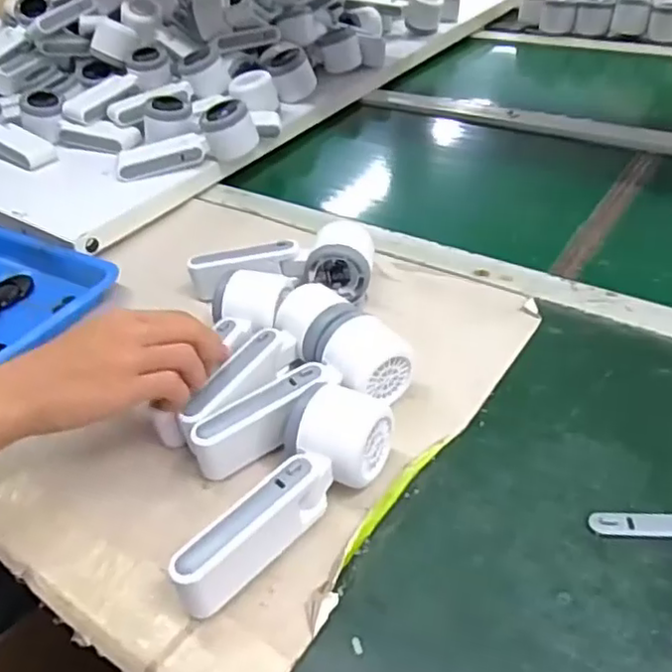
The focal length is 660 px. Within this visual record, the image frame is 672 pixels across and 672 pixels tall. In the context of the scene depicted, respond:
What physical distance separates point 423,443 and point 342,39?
0.737 m

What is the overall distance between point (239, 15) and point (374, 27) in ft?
0.803

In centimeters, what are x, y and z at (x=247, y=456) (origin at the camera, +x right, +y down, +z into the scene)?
(-6.0, 8.1, 45.2)

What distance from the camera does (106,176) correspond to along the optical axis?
2.521 feet

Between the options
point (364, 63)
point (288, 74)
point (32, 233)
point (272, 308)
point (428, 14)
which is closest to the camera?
point (272, 308)

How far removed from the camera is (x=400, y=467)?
17.72 inches

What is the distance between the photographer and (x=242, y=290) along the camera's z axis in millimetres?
544

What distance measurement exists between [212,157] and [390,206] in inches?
13.23

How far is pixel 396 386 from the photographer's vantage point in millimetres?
485

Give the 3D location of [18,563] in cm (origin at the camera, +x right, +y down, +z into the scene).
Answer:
(-20.0, 14.3, 41.6)

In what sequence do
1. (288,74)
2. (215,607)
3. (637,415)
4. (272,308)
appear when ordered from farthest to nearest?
(288,74)
(272,308)
(637,415)
(215,607)

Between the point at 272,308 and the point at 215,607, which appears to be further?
the point at 272,308

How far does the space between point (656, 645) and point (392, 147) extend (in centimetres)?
80.8

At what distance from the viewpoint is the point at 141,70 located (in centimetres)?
89.5

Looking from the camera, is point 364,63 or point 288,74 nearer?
point 288,74

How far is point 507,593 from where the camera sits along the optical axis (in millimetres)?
380

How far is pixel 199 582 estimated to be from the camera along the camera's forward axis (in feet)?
1.179

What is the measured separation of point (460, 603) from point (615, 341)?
257 mm

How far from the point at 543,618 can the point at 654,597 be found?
0.205 feet

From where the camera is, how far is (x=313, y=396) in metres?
0.429

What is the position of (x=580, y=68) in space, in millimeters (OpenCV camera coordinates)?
(432, -474, 1178)

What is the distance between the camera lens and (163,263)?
685mm
